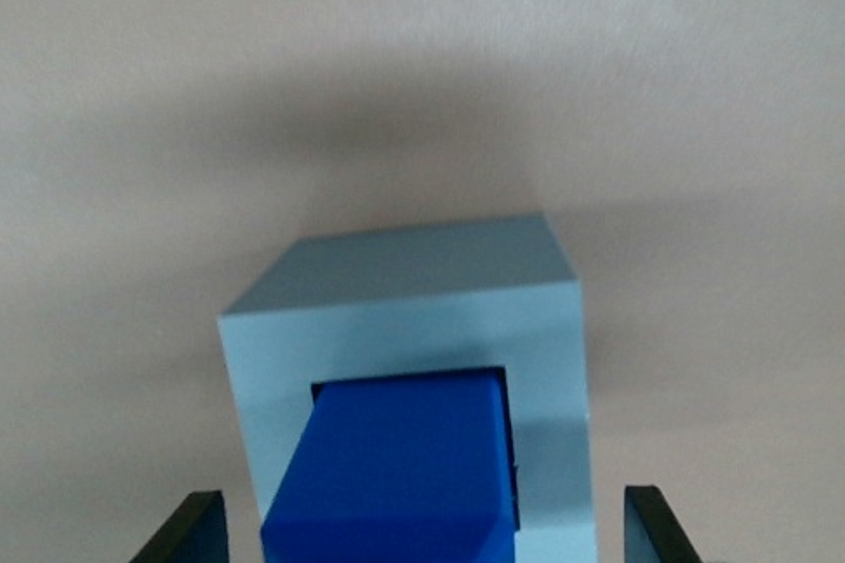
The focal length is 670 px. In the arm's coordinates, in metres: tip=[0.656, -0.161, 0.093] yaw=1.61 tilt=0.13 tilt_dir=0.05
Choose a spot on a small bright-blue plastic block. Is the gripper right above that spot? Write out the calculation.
Small bright-blue plastic block: at (390, 525)
Going straight down, the gripper lands at: (431, 483)
Gap right in the picture ≈ -0.004 m
Gap up in the picture ≈ 0.014 m, ignoring height (the point only appears below the landing spot because of the viewpoint)
Picture right, in the arm's axes = (cos(yaw), sin(yaw)) = (cos(1.61), sin(1.61)) = (-0.039, 0.999)
Picture up, in the arm's axes = (-sin(yaw), cos(yaw)) = (-0.999, -0.039)
Move = gap right × picture right + gap up × picture up = -0.004 × (-0.039, 0.999) + 0.014 × (-0.999, -0.039) = (-0.014, -0.005) m
New position = tip + move = (0.656, -0.161) + (-0.014, -0.005) = (0.642, -0.166) m
Length of the move = √((-0.014)² + (-0.005)²) = 0.015 m
Lined up (within 0.02 m)? 0.015 < 0.02, so yes
